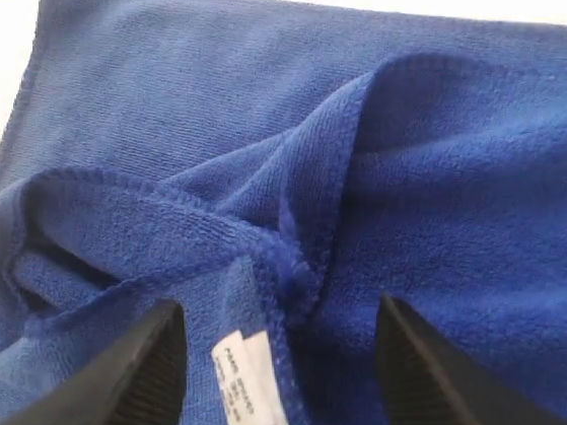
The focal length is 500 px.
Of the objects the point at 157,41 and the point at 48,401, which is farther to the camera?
the point at 157,41

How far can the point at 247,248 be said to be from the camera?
147 mm

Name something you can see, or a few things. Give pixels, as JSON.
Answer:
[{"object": "white tag", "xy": [250, 392]}]

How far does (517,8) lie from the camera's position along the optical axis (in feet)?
0.52

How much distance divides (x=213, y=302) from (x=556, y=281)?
0.09 m

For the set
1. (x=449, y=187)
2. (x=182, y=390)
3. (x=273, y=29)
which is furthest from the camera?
(x=273, y=29)

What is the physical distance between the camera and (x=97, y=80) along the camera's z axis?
0.20 metres

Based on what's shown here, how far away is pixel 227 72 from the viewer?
182 mm

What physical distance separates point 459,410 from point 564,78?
0.11m

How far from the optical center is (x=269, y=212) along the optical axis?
5.97 inches

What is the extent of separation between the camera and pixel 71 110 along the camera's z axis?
203 mm

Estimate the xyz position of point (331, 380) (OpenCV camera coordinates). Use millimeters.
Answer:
(14, 49, 147)

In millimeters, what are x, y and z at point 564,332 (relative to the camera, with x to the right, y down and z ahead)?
(68, 29, 124)

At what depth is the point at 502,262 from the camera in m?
0.14

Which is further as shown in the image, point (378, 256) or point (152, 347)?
point (378, 256)

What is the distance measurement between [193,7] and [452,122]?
11.1 cm

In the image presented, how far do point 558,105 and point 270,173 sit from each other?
0.08 m

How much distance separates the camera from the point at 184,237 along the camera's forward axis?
156mm
